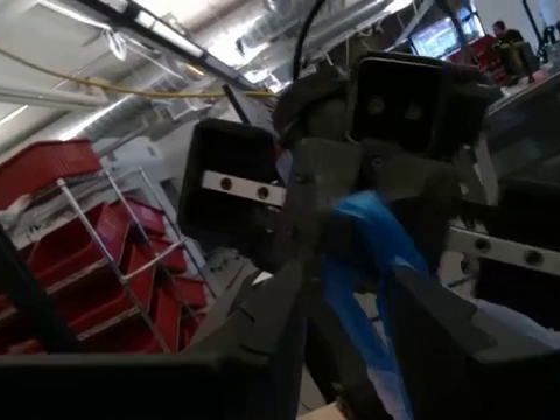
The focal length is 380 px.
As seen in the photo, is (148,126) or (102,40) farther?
(148,126)

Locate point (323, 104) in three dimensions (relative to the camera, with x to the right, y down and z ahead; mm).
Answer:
(24, -58, 209)

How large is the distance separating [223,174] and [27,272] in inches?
20.07

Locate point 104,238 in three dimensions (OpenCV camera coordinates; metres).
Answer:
(-1.015, 0.166, 2.257)

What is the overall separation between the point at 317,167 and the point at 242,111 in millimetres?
858

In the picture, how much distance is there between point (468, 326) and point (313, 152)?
0.117 m

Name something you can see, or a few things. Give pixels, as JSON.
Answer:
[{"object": "blue drawstring tie", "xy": [363, 250]}]

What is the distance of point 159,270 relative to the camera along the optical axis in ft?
8.637

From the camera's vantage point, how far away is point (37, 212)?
2294 millimetres

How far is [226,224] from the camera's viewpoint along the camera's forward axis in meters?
0.199

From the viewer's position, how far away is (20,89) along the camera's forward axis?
11.556ft

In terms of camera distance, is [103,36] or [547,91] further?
[103,36]

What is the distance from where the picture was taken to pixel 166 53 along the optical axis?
2.729m

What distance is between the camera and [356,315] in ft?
0.379

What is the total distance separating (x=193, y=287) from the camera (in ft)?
9.834

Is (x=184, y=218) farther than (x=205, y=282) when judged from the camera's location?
No

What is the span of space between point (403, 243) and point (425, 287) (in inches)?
1.07

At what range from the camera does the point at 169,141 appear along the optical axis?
5.279 m
